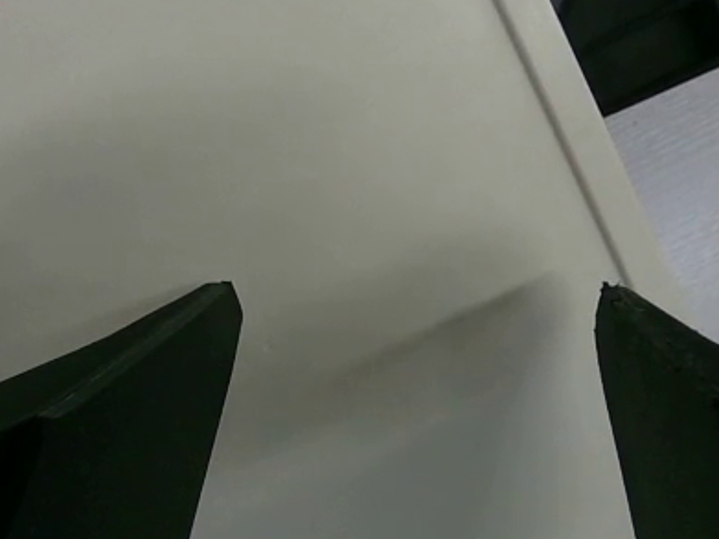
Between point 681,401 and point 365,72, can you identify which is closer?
point 681,401

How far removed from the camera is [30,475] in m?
0.084

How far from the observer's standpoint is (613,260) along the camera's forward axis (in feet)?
0.518

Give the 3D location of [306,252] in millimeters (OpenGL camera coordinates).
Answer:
(-11, 4, -157)

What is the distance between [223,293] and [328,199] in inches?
1.13

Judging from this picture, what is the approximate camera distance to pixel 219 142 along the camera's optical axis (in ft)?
0.498

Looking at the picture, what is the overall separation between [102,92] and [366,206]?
58mm

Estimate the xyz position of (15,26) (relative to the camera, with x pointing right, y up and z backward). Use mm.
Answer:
(-68, 48, -147)

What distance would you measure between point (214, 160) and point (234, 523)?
0.082 m

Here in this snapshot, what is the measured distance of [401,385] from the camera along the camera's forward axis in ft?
0.541

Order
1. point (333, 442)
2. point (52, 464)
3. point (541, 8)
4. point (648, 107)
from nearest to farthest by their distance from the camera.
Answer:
point (52, 464) → point (541, 8) → point (333, 442) → point (648, 107)

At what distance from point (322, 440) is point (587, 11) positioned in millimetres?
166

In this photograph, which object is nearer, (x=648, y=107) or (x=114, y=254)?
(x=114, y=254)

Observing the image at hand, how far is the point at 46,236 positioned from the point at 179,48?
0.048 m

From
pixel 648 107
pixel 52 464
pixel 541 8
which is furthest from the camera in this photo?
pixel 648 107

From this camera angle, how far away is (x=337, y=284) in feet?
0.521

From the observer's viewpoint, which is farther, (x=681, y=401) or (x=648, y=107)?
(x=648, y=107)

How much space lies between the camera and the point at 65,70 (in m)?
0.149

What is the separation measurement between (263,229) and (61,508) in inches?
3.00

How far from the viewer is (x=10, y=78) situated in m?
0.149

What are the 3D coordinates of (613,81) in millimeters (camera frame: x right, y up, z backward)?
(89, 66, -241)

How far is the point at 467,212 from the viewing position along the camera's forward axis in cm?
15.5

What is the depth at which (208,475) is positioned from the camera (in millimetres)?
169
